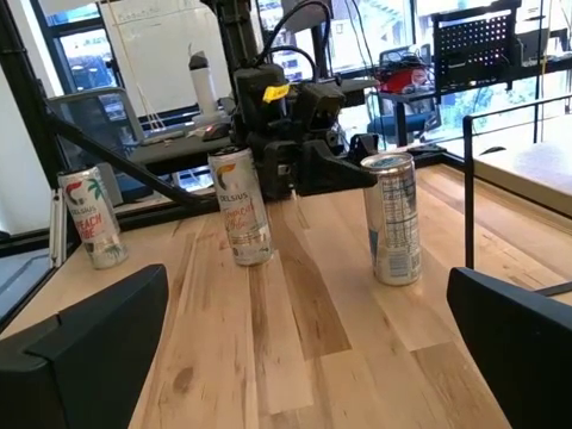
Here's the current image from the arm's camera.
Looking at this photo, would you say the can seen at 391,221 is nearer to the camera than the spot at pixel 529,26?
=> yes
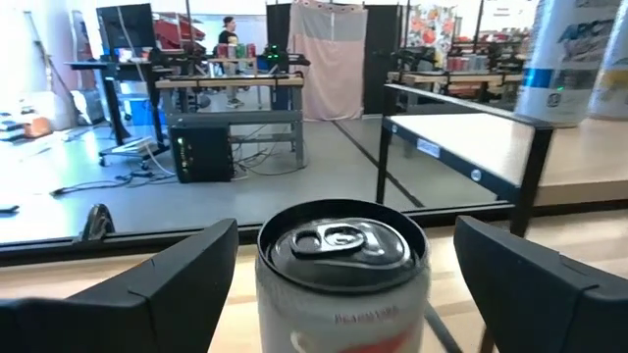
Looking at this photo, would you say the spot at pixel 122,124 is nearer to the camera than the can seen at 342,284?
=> no
